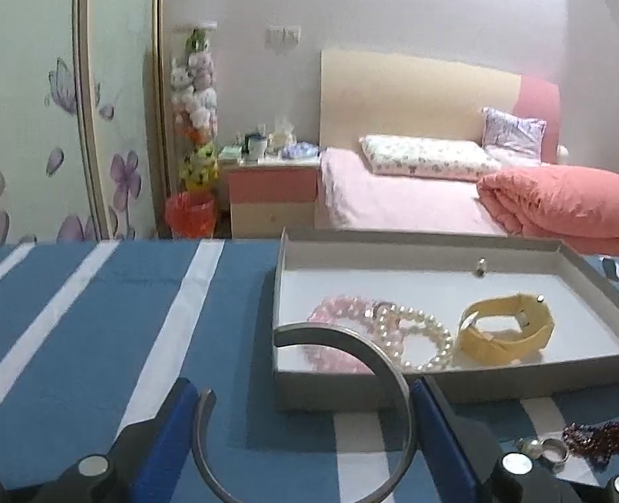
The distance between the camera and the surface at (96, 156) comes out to 1.36 meters.
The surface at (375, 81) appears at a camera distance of 2.05 meters.
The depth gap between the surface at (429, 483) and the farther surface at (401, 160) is 1.60 meters.
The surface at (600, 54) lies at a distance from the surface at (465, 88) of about 1.15 meters.
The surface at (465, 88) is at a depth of 2.05 meters.
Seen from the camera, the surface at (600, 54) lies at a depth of 1.97 meters.
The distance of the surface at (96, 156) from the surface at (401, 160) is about 1.29 meters.
